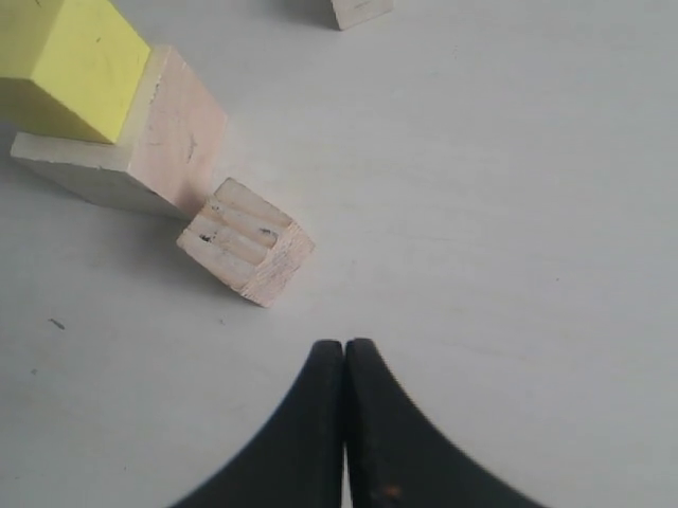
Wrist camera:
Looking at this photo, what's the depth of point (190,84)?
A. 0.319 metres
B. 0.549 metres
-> A. 0.319 metres
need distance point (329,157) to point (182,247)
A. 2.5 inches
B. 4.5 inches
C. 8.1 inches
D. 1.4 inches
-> B. 4.5 inches
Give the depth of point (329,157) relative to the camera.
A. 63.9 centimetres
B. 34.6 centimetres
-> B. 34.6 centimetres
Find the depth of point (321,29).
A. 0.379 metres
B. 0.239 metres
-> A. 0.379 metres
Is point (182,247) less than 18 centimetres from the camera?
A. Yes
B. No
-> B. No
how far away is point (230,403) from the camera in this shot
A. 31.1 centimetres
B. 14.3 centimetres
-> A. 31.1 centimetres
